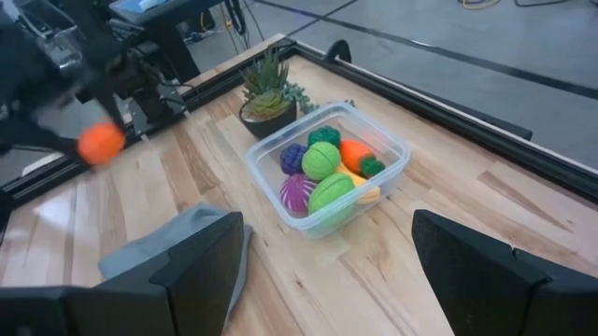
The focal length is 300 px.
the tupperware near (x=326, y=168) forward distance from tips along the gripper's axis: 25.1 cm.
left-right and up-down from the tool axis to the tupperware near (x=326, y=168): 2.1 cm right, 7.3 cm down.
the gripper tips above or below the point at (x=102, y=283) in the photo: Above.
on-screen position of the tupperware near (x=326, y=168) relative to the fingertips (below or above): Above.
